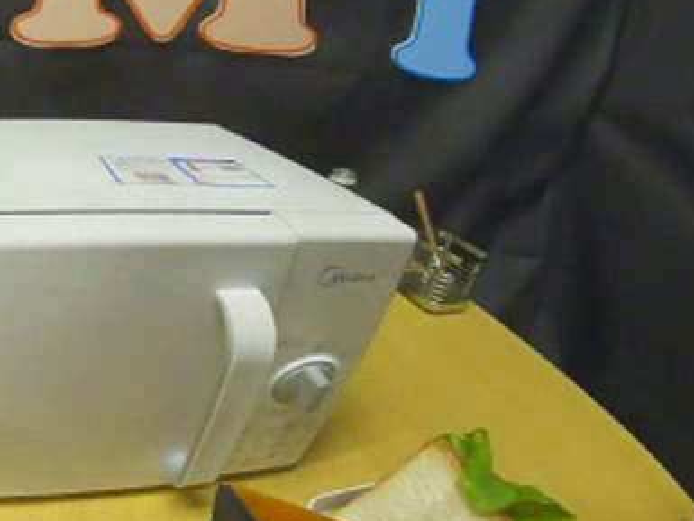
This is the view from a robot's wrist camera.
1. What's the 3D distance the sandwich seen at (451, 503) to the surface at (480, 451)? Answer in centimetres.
4cm
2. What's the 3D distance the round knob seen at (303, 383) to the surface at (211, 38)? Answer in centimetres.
47cm
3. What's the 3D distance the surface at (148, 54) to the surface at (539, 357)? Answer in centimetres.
61cm
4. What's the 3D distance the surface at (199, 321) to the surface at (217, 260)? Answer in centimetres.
4cm
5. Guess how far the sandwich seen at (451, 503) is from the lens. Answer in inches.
11in
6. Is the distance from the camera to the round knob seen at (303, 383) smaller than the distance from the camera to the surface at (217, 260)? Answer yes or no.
no
